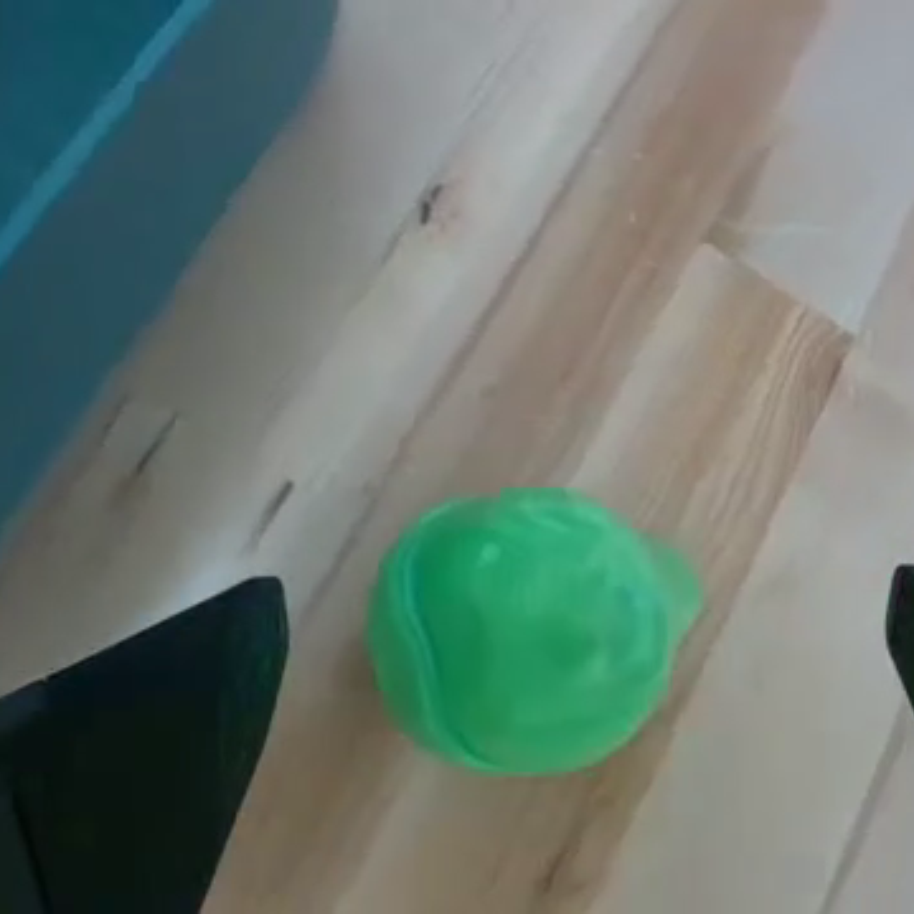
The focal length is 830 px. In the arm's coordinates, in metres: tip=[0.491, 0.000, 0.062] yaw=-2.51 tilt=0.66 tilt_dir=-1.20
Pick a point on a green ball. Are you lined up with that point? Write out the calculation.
Green ball: at (536, 605)
Where the gripper would land if it went straight down: (538, 627)
Error right in the picture ≈ -0.001 m
Error up in the picture ≈ 0.004 m
Picture right, in the arm's axes = (cos(yaw), sin(yaw)) = (cos(-2.51), sin(-2.51)) = (-0.807, -0.590)
Picture up, in the arm's axes = (-sin(yaw), cos(yaw)) = (0.590, -0.807)
Move = error right × picture right + error up × picture up = -0.001 × (-0.807, -0.590) + 0.004 × (0.590, -0.807) = (0.003, -0.003) m
Target = tip + move = (0.491, 0.000) + (0.003, -0.003) = (0.494, -0.003) m
Distance to move = √(0.003² + (-0.003)²) = 0.004 m
Lined up (within 0.02 m)? 0.004 < 0.02, so yes
